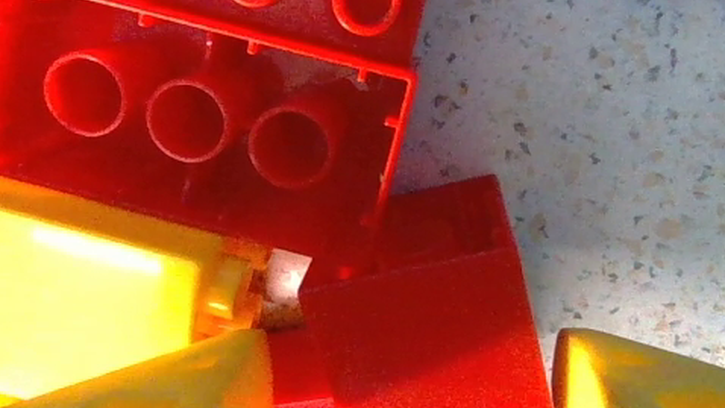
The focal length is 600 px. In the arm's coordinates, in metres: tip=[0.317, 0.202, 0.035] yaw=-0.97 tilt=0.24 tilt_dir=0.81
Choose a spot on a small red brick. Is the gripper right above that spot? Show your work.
Small red brick: pixel (416, 407)
Going straight down, the gripper lands at: (411, 360)
Offset right in the picture ≈ 0.001 m
Offset up in the picture ≈ -0.004 m
Picture right, in the arm's axes = (cos(yaw), sin(yaw)) = (cos(-0.97), sin(-0.97)) = (0.565, -0.825)
Picture up, in the arm's axes = (-sin(yaw), cos(yaw)) = (0.825, 0.565)
Move = offset right · picture right + offset up · picture up = 0.001 · (0.565, -0.825) + (-0.004) · (0.825, 0.565) = (-0.003, -0.003) m
New position = tip + move = (0.317, 0.202) + (-0.003, -0.003) = (0.314, 0.199) m
Distance to move = √((-0.003)² + (-0.003)²) = 0.004 m
Lined up (within 0.02 m)? 0.004 < 0.02, so yes
